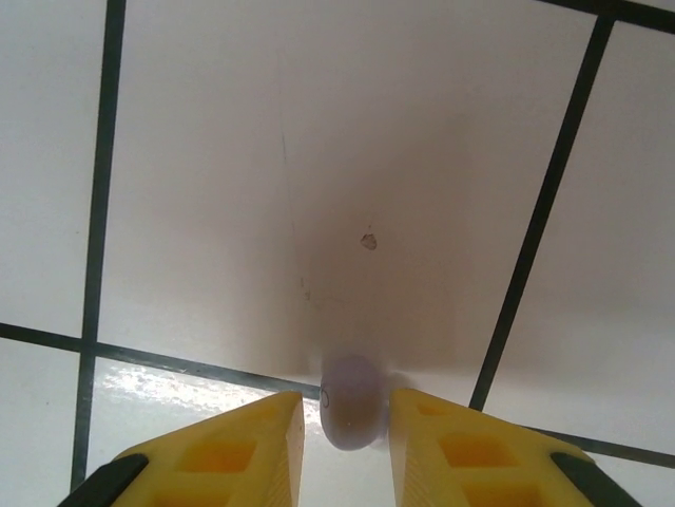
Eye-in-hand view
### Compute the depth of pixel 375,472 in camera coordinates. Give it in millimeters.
113

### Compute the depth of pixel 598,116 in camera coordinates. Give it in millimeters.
90

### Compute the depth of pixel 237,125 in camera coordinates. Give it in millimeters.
91

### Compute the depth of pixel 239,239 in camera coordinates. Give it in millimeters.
97

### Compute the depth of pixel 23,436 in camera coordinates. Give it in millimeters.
110

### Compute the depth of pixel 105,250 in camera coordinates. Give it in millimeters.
98

